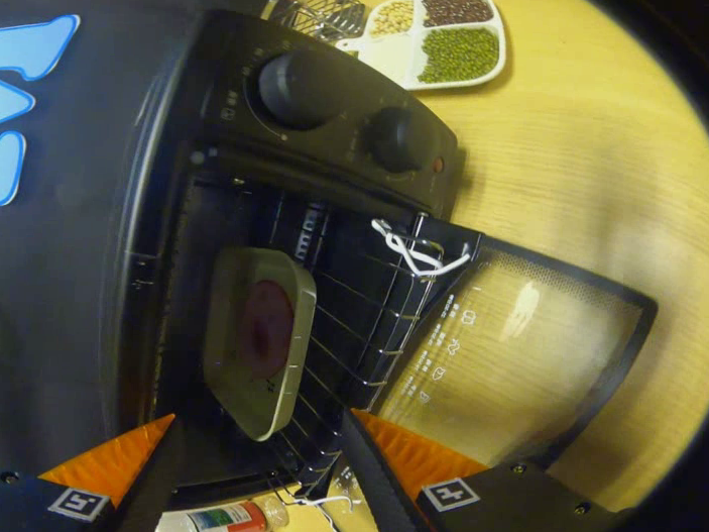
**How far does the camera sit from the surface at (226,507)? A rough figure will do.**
25 cm.

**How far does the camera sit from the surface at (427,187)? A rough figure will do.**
18 cm.

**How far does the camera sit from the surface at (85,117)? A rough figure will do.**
24 cm.

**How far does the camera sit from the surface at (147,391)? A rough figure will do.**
11 cm.

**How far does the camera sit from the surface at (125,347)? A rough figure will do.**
10 cm.

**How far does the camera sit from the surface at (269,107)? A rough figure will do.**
10 cm.

